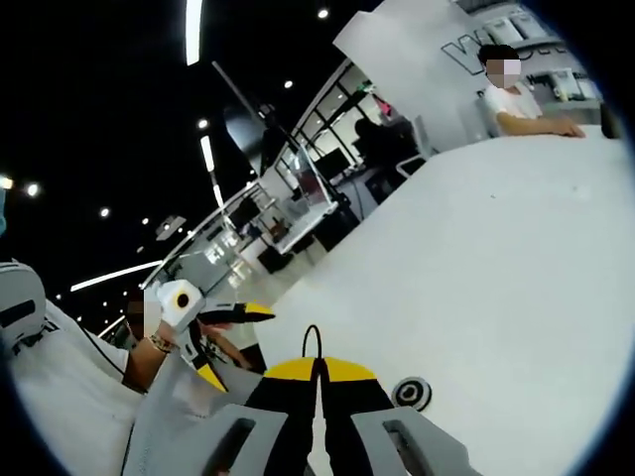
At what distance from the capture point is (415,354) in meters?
0.221

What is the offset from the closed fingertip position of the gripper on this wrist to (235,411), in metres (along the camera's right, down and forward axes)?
(-0.031, -0.011, -0.076)

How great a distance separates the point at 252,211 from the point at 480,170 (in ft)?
11.428

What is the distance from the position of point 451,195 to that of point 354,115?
3.347 metres

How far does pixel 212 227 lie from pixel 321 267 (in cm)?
517.3

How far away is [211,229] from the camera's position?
4.927m

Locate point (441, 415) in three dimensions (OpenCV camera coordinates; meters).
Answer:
(0.120, 0.160, 0.135)

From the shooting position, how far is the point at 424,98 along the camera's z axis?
155.6 centimetres

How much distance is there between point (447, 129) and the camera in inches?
64.28

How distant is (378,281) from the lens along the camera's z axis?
40.5 cm

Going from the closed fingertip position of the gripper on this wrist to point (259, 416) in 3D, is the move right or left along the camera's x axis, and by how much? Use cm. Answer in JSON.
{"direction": "left", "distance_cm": 2.3}

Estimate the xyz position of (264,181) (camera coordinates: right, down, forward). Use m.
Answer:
(-1.506, -1.952, 5.323)

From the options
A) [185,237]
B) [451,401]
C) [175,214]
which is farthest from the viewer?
[185,237]

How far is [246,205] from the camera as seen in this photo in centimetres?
344.8

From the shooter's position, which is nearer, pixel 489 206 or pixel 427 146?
pixel 489 206

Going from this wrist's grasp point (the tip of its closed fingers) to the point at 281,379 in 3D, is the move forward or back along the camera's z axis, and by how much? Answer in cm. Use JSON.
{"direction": "back", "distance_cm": 5.0}

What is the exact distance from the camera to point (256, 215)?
3.511 m

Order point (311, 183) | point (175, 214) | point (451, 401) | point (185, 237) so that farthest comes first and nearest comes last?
point (185, 237) → point (175, 214) → point (311, 183) → point (451, 401)

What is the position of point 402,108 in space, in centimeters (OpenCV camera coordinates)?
(91.3, -161.1, 178.2)

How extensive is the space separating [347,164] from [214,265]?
4.117 metres

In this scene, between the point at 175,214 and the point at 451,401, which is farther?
the point at 175,214

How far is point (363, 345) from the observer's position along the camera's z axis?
290 millimetres

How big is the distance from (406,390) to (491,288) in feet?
0.574

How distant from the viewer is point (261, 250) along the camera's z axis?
12.248 feet

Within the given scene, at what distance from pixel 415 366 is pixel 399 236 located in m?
0.350

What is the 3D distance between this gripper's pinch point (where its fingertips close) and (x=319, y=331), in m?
0.275

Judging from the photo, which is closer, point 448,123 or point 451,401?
point 451,401
